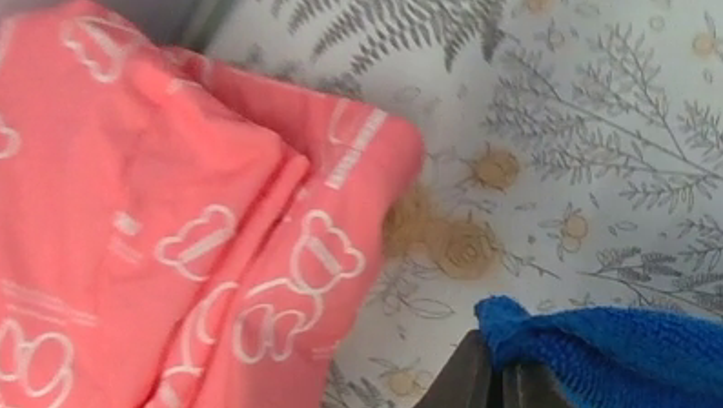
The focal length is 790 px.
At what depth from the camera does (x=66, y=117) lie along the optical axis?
32.2 cm

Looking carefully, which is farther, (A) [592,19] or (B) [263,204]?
(A) [592,19]

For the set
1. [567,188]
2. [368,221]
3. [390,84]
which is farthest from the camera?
[390,84]

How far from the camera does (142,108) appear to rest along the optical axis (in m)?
0.317

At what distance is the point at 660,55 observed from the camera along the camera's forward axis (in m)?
0.332

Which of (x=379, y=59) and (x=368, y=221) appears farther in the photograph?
(x=379, y=59)

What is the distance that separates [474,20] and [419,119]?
0.170ft

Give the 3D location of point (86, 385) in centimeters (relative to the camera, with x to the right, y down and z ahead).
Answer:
(-10.4, 7.1, 32.4)

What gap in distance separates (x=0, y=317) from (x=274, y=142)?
0.126m

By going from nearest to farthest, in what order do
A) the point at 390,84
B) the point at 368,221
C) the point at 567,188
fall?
the point at 368,221 → the point at 567,188 → the point at 390,84

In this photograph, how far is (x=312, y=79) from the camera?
38.7 centimetres

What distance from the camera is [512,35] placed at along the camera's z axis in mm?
356

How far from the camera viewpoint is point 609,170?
33.4 centimetres

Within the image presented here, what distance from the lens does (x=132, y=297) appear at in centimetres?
31.8

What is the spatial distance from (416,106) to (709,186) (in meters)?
0.138

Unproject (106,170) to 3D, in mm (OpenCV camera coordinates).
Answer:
(-92, -12, 315)

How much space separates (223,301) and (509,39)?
0.556 feet

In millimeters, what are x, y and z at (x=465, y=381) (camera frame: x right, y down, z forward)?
(15, 26, 112)

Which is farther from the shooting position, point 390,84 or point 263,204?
point 390,84

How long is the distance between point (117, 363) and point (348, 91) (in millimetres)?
156

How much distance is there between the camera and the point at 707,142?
0.321 m

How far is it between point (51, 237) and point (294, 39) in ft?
0.466

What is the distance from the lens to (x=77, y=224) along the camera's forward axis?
12.66 inches
